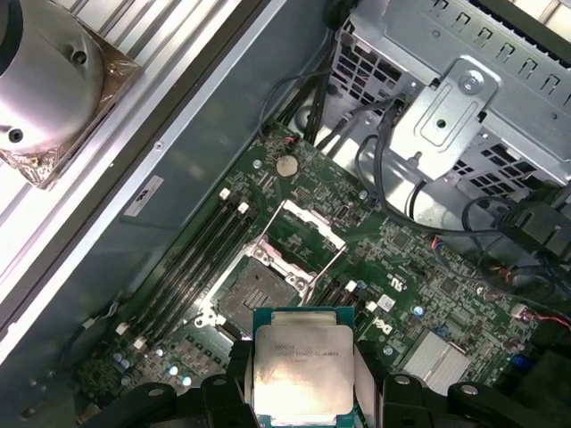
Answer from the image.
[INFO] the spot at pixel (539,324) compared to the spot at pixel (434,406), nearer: The spot at pixel (434,406)
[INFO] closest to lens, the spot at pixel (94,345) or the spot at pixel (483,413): The spot at pixel (483,413)
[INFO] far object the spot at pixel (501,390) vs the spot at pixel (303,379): The spot at pixel (501,390)
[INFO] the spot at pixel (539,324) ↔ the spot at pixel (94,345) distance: 39.5 centimeters
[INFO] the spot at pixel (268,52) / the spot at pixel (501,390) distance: 33.5 centimeters
